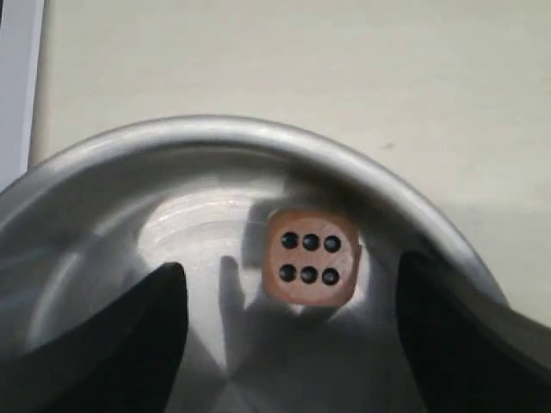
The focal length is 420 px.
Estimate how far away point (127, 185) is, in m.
0.143
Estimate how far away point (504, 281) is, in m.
0.152
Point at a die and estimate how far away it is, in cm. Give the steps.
Pixel: (312, 245)
Endpoints: (306, 305), (317, 211)
Size in the image = sqrt((317 - 306)^2 + (305 - 211)^2) = 95 px
True size: about 2.8 cm
Depth = focal length * true size / size in the image = 420 * 2.8 / 95 = 12.4 cm
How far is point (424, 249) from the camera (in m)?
0.119
